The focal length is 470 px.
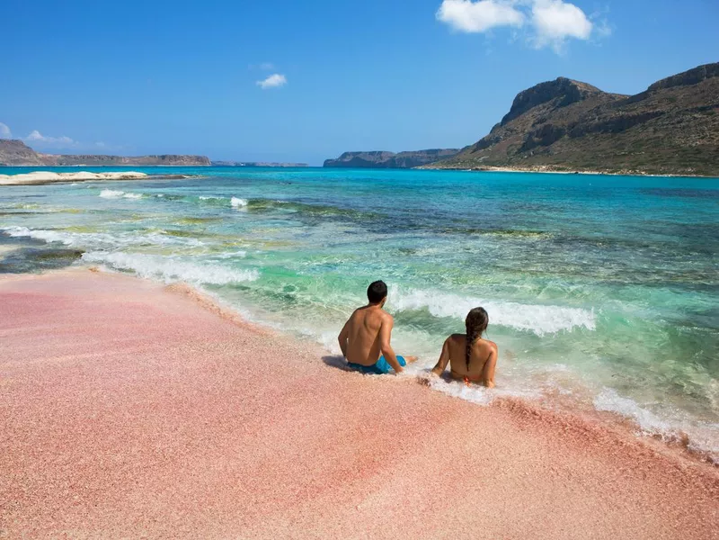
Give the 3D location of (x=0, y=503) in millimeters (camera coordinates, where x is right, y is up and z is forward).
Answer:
(-2500, -1624, 3270)

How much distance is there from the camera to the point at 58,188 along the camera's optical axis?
164ft

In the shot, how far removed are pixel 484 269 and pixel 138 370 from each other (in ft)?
30.0

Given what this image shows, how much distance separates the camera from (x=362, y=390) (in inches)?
209

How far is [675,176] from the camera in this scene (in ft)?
258

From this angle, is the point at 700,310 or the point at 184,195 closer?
the point at 700,310

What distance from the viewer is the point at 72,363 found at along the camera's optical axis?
5777mm

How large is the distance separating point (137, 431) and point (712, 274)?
1353cm

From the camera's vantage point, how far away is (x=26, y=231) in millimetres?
18641

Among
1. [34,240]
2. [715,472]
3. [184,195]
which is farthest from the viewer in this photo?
[184,195]

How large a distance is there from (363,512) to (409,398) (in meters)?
1.86

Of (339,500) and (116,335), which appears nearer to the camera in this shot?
(339,500)

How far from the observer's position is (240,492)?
349cm

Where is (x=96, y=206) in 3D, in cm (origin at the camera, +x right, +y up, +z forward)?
(-1682, 405, 3003)

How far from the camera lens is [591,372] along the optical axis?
6203 millimetres

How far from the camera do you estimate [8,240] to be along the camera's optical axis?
16.8 meters

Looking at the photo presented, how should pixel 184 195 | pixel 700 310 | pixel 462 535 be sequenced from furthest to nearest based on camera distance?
1. pixel 184 195
2. pixel 700 310
3. pixel 462 535

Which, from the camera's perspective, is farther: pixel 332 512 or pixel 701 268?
pixel 701 268

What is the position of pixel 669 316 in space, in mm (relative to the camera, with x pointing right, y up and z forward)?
(5693, -851, 8633)

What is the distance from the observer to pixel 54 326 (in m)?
7.32

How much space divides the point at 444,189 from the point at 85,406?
173 ft

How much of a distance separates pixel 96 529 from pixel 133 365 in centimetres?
293

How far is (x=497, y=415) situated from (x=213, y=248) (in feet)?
41.0
